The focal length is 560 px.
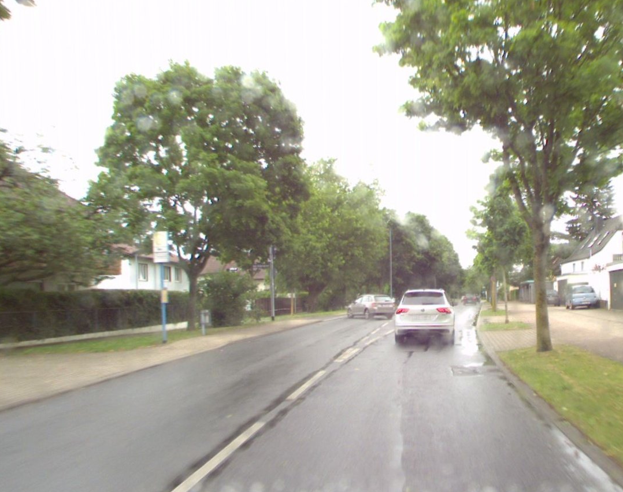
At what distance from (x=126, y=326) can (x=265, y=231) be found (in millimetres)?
9291

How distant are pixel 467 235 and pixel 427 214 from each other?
37957 mm

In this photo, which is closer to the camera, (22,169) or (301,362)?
(301,362)

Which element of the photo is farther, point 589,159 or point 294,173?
point 294,173

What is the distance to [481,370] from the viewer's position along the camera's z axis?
10067mm

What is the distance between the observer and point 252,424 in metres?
6.50

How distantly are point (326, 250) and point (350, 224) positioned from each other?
366cm

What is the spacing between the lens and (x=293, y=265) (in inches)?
1707

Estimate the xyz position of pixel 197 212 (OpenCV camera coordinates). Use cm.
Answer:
(-455, -133, 2459)

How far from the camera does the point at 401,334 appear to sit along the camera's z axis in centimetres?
1616

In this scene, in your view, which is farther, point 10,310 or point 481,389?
point 10,310

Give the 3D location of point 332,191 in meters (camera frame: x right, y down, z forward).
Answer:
(2.35, -4.92, 52.38)

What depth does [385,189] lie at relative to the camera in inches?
2215

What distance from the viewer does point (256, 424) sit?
6.48m

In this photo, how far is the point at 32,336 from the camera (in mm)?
20462

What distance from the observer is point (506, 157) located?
12.5 m

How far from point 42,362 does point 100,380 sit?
396cm

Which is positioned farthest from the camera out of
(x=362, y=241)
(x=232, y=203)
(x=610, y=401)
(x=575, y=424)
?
(x=362, y=241)

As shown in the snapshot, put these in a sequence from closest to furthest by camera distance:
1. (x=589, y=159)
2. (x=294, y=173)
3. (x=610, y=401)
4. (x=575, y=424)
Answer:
(x=575, y=424), (x=610, y=401), (x=589, y=159), (x=294, y=173)

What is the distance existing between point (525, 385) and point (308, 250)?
120 ft

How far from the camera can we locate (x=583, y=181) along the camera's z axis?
41.1 ft

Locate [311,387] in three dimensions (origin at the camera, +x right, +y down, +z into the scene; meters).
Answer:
(0.06, 2.22, 8.82)

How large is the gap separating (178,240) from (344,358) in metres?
11.9
